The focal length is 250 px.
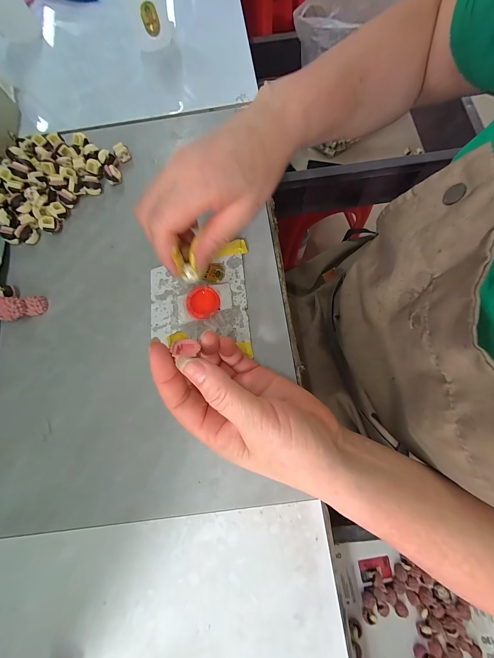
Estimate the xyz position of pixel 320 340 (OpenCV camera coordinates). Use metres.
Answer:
(0.097, 0.015, 0.333)

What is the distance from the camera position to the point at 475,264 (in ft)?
0.466

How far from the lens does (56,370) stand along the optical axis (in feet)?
0.747

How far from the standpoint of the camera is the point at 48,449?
213 millimetres

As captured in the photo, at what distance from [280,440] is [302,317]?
0.240m

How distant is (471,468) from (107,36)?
58.0 cm

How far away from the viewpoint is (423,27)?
203mm

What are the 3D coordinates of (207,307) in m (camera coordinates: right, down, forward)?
(-0.035, -0.019, 0.227)

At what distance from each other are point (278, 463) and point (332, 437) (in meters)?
0.041

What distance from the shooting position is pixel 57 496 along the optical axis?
203mm

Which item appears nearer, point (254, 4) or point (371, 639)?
point (371, 639)

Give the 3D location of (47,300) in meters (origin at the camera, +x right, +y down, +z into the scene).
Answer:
(-0.192, -0.027, 0.244)

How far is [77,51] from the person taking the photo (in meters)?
0.322

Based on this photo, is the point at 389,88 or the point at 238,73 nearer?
the point at 389,88

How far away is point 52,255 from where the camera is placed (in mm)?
254

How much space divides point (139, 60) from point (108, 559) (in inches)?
20.59

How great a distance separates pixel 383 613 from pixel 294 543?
0.415m

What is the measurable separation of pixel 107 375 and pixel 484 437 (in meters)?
0.268

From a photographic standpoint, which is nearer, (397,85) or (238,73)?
(397,85)

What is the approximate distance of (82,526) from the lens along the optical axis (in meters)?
0.198

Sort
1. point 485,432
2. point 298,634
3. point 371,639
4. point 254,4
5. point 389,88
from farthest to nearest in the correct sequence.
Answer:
1. point 254,4
2. point 371,639
3. point 389,88
4. point 298,634
5. point 485,432

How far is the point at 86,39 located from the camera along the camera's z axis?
32.3 cm

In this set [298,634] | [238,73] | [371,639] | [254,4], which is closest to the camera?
[298,634]
